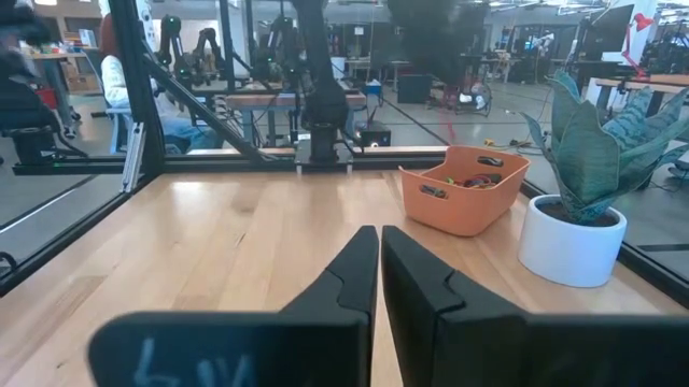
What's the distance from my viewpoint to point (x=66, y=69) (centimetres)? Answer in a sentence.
It's roughly 363.9 cm from the lens.
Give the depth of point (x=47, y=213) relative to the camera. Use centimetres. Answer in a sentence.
It's roughly 56.3 cm from the lens.
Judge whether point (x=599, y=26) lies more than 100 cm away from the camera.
Yes.
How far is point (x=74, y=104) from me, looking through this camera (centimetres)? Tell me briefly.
377.8 cm, roughly.
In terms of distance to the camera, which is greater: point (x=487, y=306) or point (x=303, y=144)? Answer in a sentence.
Point (x=303, y=144) sits farther back.
